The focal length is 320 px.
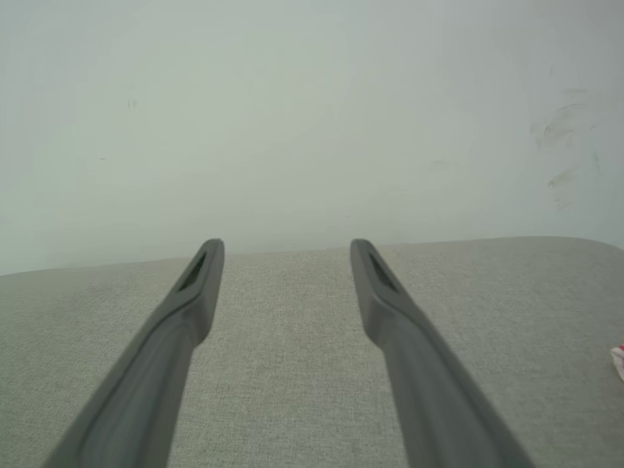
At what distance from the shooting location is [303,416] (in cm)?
22.7

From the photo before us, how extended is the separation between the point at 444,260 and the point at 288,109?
35.3 cm

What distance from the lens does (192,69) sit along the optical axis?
53.3 cm

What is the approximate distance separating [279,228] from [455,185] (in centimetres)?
33.6

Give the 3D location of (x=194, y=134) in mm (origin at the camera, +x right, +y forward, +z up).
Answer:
(-222, 580, 188)

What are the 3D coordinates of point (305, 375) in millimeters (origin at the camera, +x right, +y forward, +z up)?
(-6, 259, -115)

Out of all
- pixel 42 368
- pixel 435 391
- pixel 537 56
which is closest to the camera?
pixel 435 391

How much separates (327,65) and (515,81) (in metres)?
0.294

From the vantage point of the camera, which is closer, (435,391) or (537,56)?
(435,391)

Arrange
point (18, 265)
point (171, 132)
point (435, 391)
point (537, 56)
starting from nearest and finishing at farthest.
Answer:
1. point (435, 391)
2. point (537, 56)
3. point (171, 132)
4. point (18, 265)

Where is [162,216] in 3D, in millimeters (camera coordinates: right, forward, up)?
(-322, 656, 39)

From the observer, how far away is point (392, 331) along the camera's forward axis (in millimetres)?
80

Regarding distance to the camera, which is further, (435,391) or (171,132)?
(171,132)

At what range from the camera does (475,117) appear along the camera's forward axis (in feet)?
1.768

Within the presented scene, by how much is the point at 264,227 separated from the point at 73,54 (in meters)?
0.484

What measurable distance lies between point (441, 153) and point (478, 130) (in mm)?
66

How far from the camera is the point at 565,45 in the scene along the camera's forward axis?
0.488 meters

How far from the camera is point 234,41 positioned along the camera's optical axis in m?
0.511

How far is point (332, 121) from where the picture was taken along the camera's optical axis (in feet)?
1.821

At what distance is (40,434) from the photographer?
22.6 cm

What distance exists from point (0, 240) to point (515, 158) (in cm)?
117.2

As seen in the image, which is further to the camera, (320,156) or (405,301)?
(320,156)

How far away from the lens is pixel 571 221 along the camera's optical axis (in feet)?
1.971
